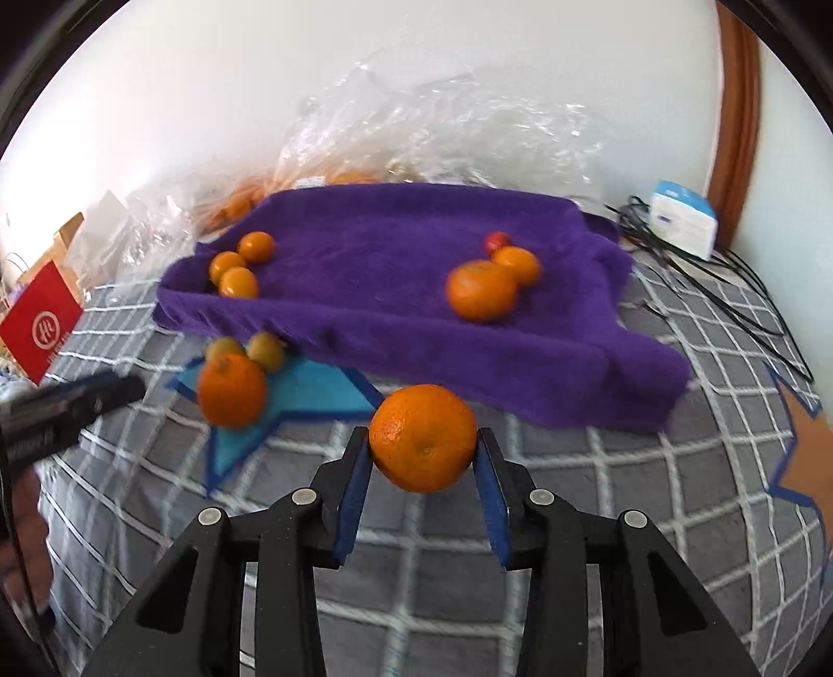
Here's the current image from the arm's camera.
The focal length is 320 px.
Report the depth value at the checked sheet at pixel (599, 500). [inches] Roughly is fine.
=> Depth: 5 inches.
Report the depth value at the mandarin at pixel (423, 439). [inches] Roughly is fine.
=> Depth: 4 inches.
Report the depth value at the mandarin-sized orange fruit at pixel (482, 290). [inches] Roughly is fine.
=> Depth: 7 inches.
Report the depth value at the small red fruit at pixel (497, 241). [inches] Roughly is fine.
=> Depth: 9 inches.
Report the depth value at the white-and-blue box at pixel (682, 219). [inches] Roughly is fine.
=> Depth: 10 inches.
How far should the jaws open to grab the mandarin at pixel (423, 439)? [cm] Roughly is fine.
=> I'd estimate 4 centimeters.
